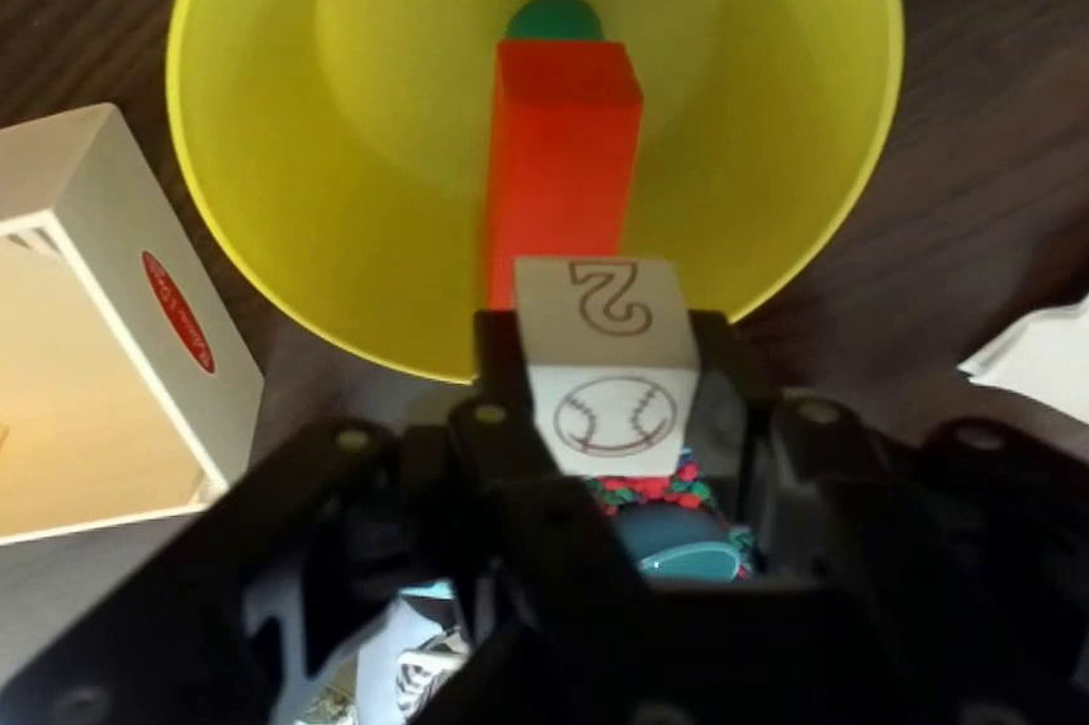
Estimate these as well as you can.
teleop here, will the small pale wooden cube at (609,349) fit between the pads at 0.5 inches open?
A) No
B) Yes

A) No

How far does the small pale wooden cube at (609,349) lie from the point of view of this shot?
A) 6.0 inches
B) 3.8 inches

A) 6.0 inches

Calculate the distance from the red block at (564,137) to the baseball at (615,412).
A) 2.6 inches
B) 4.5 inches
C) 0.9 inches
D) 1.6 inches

A) 2.6 inches

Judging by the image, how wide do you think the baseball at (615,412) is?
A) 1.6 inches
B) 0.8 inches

B) 0.8 inches

